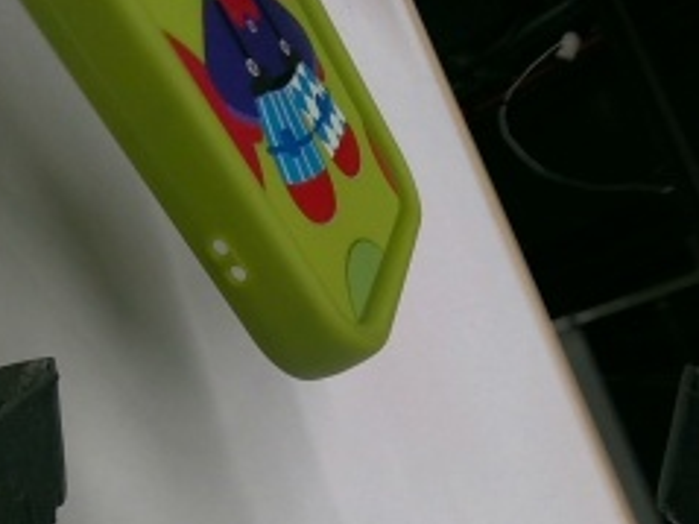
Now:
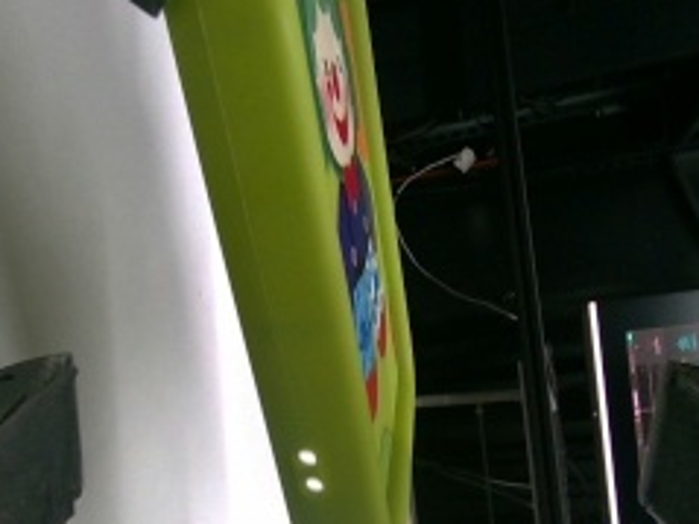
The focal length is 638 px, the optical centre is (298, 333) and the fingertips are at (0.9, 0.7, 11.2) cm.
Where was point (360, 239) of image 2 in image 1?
[270, 56]
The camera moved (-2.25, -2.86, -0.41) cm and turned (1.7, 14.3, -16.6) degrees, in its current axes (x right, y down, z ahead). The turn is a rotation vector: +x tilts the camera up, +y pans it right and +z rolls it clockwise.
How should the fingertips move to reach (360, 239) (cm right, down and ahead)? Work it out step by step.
Match in image 1: (270, 56)
Lens distortion: small
With the camera's turn undone = (270, 56) rotated by (-1.7, -14.3, 16.6) degrees = (190, 51)
Parallax in y = 51 - 239 = -188 px
Pixels from centre = 51 - 333 = -282 px
Depth = (focal length * move down - pixels from centre * move ahead) / parallax = (638 * (-2.86) - (-282) * (-0.41)) / (-188) = (-1824.68 - 115.62) / (-188) = -1940.3 / (-188) = 10.3 cm
Right of the camera = (x - centre x) * depth / focal length = (360 - 298) * 10.3 / 638 = 1.0 cm
Down from the camera = (y - centre y) * depth / focal length = (239 - 333) * 10.3 / 638 = -1.5 cm
Offset = (right, down, depth) - fingertips = (1.0, -1.5, 10.3) - (0.9, 0.7, 11.2) = (0.1, -2.2, -0.9) cm
Between the fingers? no
